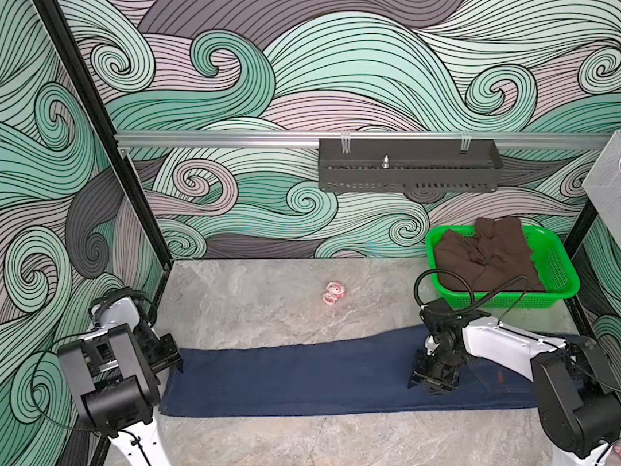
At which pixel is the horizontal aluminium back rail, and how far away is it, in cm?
(379, 140), 94.7 cm
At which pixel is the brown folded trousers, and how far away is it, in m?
(491, 259), 1.157 m
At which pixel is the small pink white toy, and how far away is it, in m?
(334, 290), 1.134 m
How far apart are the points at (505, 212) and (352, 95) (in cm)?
54.9
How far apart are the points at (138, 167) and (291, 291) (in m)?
0.501
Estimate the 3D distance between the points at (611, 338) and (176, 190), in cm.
120.2
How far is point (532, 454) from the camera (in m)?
0.878
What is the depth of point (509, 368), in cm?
63.9
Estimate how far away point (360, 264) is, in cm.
125.6
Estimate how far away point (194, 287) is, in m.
1.193
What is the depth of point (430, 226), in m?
1.217
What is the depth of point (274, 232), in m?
1.250
